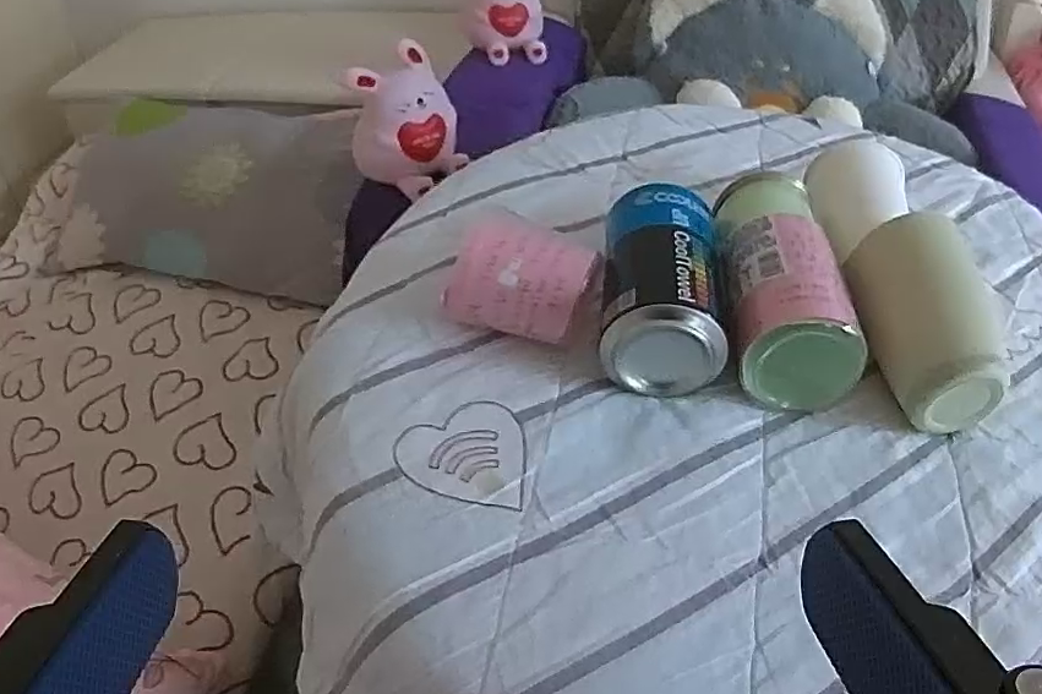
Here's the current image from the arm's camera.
Measured from the camera, the pink paper cup is three hundred eighty-three millimetres away.
The striped cloth has a depth from the camera of two hundred eighty-two millimetres.
The pink paper cup has a width of sixty-six millimetres.
